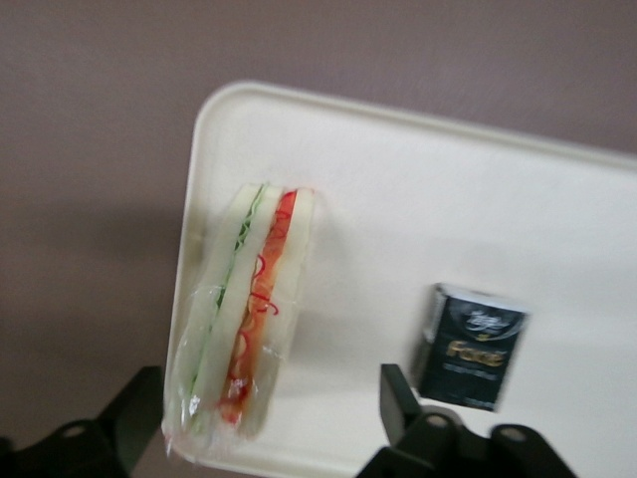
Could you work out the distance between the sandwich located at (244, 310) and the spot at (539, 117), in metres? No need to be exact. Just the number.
0.21
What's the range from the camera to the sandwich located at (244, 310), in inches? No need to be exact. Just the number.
7
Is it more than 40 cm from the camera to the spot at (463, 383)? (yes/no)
No
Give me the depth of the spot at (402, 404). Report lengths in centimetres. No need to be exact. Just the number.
12
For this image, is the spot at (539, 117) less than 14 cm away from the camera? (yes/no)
No
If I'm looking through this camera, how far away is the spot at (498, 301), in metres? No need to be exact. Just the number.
0.25
